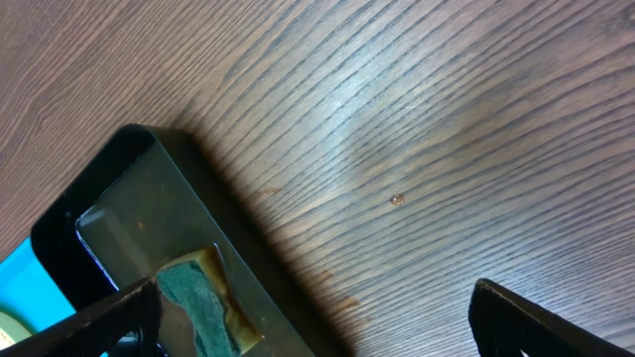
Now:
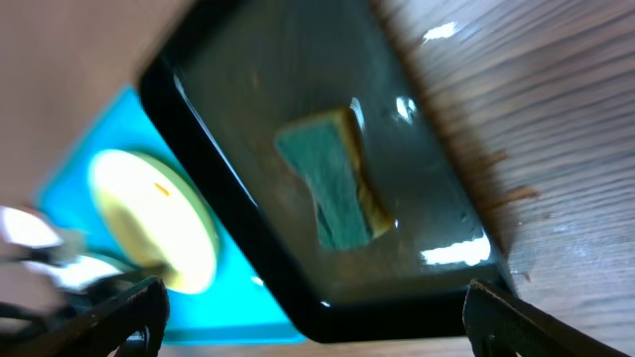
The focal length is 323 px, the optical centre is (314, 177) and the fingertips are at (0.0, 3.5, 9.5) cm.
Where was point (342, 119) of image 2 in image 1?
[204, 256]
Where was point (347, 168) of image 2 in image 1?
[213, 296]
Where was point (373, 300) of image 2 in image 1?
out of view
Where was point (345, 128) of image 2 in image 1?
[207, 263]
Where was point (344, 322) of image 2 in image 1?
out of view
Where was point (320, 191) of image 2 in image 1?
[192, 318]
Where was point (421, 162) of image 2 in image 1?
[272, 285]
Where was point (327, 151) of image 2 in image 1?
[194, 283]
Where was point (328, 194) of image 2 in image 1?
[198, 319]
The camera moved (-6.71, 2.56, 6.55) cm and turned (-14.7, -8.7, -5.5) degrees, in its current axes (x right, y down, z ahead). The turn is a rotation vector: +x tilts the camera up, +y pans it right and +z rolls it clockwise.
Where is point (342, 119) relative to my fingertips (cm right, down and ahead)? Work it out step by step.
In image 1: (204, 256)
Lens distortion: small
With the camera's turn undone = (204, 256) rotated by (14.7, 8.7, 5.5) degrees = (256, 162)
Shift in x = 256 - 342 = -86 px
Pixels from centre = 256 - 314 = -58 px
Depth = (focal length × move right - pixels from centre × move ahead) / shift = (323 × (-6.71) - (-58) × 6.55) / (-86) = (-2167.33 - (-379.9)) / (-86) = -1787.43 / (-86) = 20.8 cm
Right of the camera = (x - centre x) × depth / focal length = (342 - 314) × 20.8 / 323 = 1.8 cm
Down from the camera = (y - centre y) × depth / focal length = (119 - 177) × 20.8 / 323 = -3.7 cm
Offset = (right, down, depth) - fingertips = (1.8, -3.7, 20.8) - (0.0, 3.5, 9.5) = (1.8, -7.2, 11.3) cm
Between the fingers? no
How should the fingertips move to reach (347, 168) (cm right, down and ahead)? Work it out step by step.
In image 1: (213, 296)
Lens distortion: small
With the camera's turn undone = (213, 296) rotated by (14.7, 8.7, 5.5) degrees = (263, 199)
Shift in x = 263 - 347 = -84 px
Pixels from centre = 263 - 314 = -51 px
Depth = (focal length × move right - pixels from centre × move ahead) / shift = (323 × (-6.71) - (-51) × 6.55) / (-84) = (-2167.33 - (-334.05)) / (-84) = -1833.28 / (-84) = 21.8 cm
Right of the camera = (x - centre x) × depth / focal length = (347 - 314) × 21.8 / 323 = 2.2 cm
Down from the camera = (y - centre y) × depth / focal length = (168 - 177) × 21.8 / 323 = -0.6 cm
Offset = (right, down, depth) - fingertips = (2.2, -0.6, 21.8) - (0.0, 3.5, 9.5) = (2.2, -4.1, 12.3) cm
Between the fingers? no
